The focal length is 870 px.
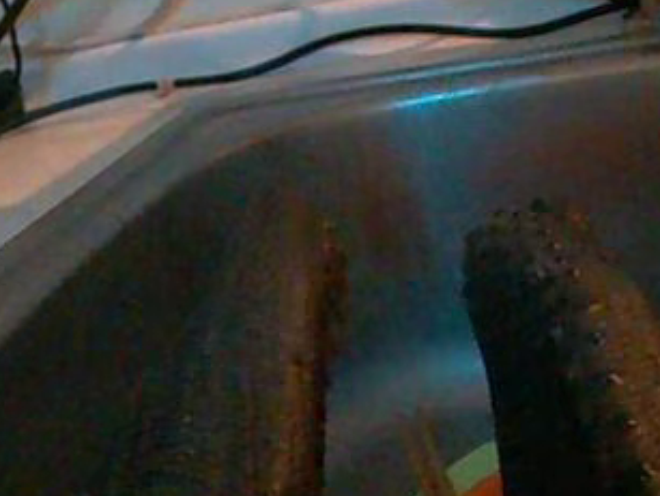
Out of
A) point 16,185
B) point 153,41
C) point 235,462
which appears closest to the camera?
point 235,462

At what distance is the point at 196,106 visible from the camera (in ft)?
1.626

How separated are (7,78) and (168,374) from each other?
1.779 ft

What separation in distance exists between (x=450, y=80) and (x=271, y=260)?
386mm

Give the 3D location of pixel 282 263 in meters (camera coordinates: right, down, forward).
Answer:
(-0.004, 0.001, 0.082)

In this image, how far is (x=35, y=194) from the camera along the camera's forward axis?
1.314 feet

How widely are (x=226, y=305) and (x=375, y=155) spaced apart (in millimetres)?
380

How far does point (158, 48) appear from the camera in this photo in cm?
55.6

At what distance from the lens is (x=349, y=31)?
525mm

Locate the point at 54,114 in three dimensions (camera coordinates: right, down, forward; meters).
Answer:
(-0.178, -0.087, 0.552)

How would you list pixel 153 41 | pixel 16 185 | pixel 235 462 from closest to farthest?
pixel 235 462 → pixel 16 185 → pixel 153 41

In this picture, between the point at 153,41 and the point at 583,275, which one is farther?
the point at 153,41

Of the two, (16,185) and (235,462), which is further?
(16,185)

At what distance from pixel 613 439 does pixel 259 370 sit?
0.089ft

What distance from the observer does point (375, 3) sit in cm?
51.8

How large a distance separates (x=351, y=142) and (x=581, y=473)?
386 mm

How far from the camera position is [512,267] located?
8.8 centimetres

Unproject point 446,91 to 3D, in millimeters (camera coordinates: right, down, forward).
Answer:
(60, -82, 441)

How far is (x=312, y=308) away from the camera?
0.076 m

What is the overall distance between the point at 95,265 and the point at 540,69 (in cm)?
24.7

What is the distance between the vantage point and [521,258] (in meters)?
0.087

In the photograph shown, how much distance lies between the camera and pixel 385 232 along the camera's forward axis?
459 mm
